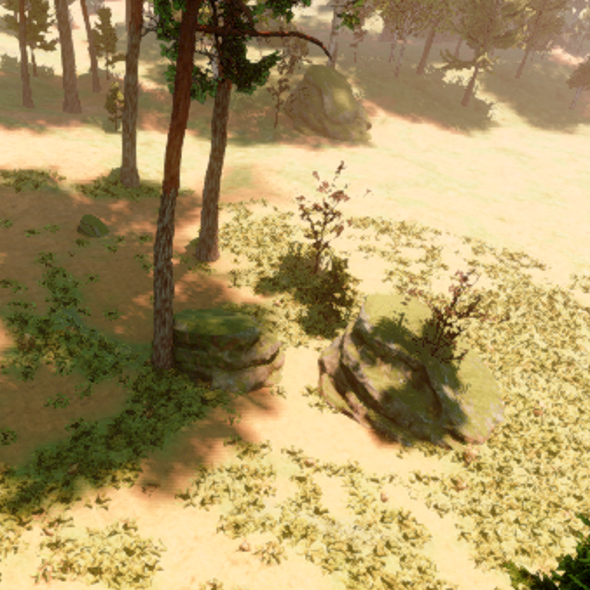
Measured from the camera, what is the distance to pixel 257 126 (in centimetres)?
5347

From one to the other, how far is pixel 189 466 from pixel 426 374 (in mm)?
10210

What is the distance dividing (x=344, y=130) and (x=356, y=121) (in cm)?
227

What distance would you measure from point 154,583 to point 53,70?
54.7 m

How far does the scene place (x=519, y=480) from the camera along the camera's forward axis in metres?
21.7

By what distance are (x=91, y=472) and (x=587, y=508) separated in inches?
702

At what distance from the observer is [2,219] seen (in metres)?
30.1

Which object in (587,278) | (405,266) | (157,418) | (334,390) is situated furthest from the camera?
(587,278)

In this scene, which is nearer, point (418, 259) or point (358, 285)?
point (358, 285)

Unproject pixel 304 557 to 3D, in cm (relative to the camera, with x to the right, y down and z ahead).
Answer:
(26, 798, 1618)

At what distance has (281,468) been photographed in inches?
780

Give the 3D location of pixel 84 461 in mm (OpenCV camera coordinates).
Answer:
(-7365, 5846, 18221)

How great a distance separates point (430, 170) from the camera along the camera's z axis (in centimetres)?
4891

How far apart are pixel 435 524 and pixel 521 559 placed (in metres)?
2.81

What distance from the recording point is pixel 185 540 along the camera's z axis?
1630 cm

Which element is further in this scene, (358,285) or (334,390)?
(358,285)

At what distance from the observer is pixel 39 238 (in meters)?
29.8

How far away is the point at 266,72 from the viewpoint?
2185cm

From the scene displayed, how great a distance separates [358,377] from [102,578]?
491 inches

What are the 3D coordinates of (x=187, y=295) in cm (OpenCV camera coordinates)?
(-565, 17, 2856)

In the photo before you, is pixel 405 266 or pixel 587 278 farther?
pixel 587 278

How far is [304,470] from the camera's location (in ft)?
65.5

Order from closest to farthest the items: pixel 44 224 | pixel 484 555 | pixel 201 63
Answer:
pixel 484 555
pixel 44 224
pixel 201 63
